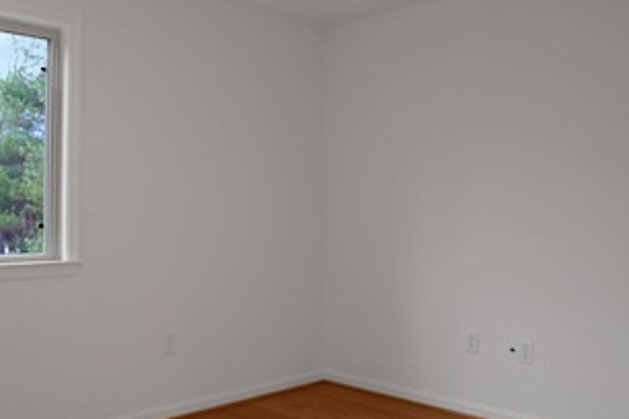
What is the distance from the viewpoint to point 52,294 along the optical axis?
3305 mm

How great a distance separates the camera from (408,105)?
4.39 metres

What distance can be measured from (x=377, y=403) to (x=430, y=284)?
2.72 ft

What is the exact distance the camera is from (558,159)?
375 centimetres

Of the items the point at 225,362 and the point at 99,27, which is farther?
the point at 225,362

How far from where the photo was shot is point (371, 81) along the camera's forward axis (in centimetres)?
458

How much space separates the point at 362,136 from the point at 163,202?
1.53 metres

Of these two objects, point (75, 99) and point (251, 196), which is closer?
point (75, 99)

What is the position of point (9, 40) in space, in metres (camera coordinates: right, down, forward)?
(-1.57, -0.87, 3.31)

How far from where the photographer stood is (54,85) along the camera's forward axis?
343cm

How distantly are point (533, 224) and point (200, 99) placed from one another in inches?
81.9

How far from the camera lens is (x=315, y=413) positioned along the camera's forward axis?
13.1 ft

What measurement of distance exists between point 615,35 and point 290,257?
237 centimetres

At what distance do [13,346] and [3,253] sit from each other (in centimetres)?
47

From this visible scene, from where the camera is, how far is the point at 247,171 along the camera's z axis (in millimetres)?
4329

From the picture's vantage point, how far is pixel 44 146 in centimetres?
342

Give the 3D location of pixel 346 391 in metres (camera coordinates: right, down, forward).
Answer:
(0.21, 1.24, 4.52)

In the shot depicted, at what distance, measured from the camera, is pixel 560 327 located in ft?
12.2

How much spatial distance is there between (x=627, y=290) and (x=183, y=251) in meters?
2.42

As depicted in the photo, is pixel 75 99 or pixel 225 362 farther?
pixel 225 362

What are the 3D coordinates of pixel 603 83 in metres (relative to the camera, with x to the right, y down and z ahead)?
(1.50, -0.66, 3.59)
